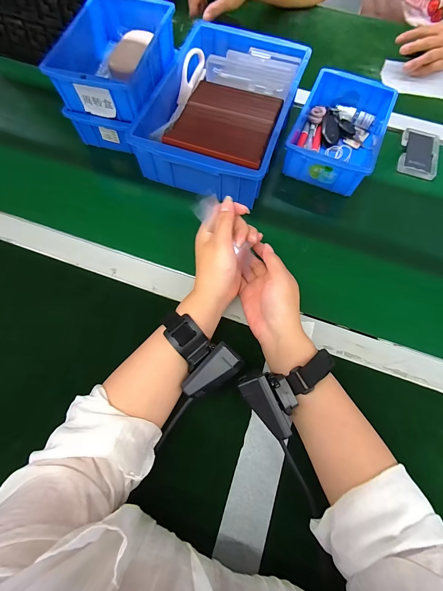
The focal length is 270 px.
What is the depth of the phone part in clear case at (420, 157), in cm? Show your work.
Edge pixels: (424, 131), (415, 177)
Actual span: about 8.2 cm
Apparent span = sqrt((424 - 415)^2 + (177 - 131)^2) = 47 px
Distance = focal length * actual span / apparent span = 270 * 8.2 / 47 = 47.1 cm
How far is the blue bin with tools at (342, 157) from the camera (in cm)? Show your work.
Edge pixels: (356, 75), (319, 187)
Actual span: about 19.7 cm
Apparent span = sqrt((356 - 319)^2 + (187 - 75)^2) = 118 px
Distance = focal length * actual span / apparent span = 270 * 19.7 / 118 = 45.1 cm
